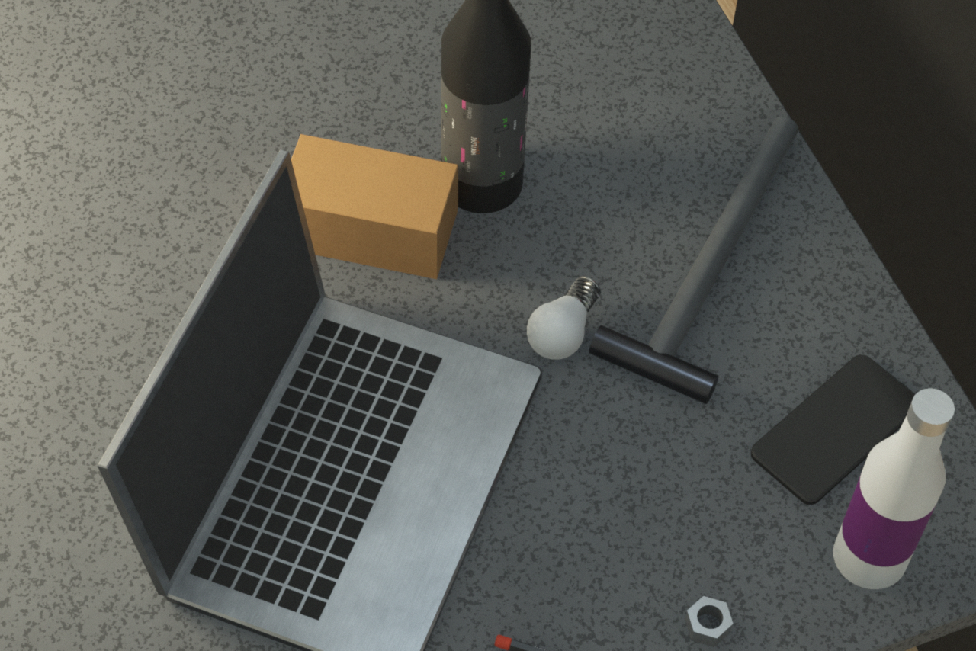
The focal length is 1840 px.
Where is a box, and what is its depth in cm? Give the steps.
Pixel: (376, 205)
Edges: (358, 263), (381, 150)
Span in pixels = sqrt((381 - 358)^2 + (263 - 150)^2) = 115 px
True span: about 10.2 cm
Depth = focal length * true span / span in pixels = 1840 * 10.2 / 115 = 163.2 cm
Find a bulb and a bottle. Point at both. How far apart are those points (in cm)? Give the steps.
Bulb: at (563, 321), depth: about 156.1 cm
Bottle: at (895, 496), depth: about 136.3 cm
Offset across the image: about 27.1 cm
Depth offset = 156.1 - 136.3 = 19.8 cm
Total distance = sqrt(offset across the image^2 + depth offset^2) = sqrt(27.1^2 + 19.8^2) = 33.6 cm
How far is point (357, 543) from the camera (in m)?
1.479
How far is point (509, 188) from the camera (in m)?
1.670
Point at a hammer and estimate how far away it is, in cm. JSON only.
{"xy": [698, 283], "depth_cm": 161.5}
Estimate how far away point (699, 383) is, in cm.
155.7
